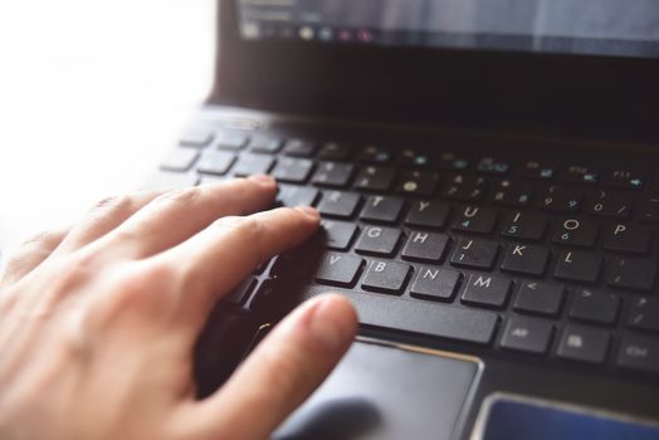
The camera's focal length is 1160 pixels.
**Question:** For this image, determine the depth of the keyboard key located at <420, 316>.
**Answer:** 17 in

